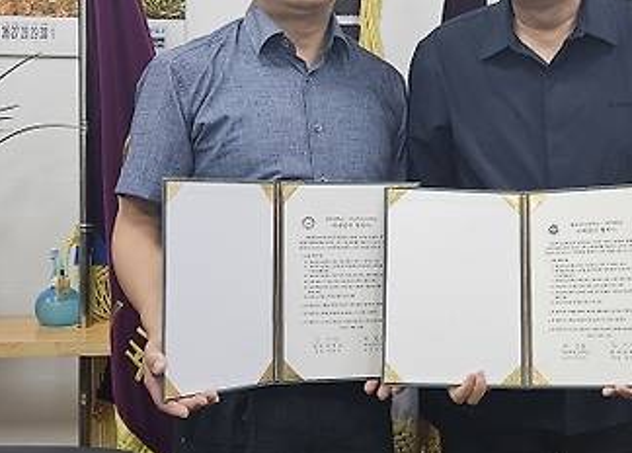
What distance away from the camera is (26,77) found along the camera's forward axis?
2.64 metres

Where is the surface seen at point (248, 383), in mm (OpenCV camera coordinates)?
(-97, 230, 1633)

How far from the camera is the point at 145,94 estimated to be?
1.72 metres

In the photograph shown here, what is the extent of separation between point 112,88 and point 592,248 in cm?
115

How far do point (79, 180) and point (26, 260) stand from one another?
0.79 ft

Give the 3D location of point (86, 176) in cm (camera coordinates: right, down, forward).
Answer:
(-50, -11, 243)

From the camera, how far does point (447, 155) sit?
1.77 meters

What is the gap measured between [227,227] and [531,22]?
23.5 inches

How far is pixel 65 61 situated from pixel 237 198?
1.18m

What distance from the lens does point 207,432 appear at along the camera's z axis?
67.2 inches

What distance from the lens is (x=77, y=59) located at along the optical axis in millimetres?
2625

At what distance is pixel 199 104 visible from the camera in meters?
1.69

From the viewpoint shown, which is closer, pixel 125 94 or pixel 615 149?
pixel 615 149

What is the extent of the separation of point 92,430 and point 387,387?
1.17 meters

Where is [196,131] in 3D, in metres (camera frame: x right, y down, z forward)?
(-0.18, -0.15, 1.69)

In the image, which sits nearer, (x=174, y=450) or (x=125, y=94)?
(x=174, y=450)

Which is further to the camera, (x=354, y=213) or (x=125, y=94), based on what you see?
(x=125, y=94)

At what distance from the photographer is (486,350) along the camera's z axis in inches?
64.5

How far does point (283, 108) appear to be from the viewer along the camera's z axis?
167 centimetres

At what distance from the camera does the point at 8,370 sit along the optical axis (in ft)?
9.00

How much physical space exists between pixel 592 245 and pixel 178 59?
71 cm
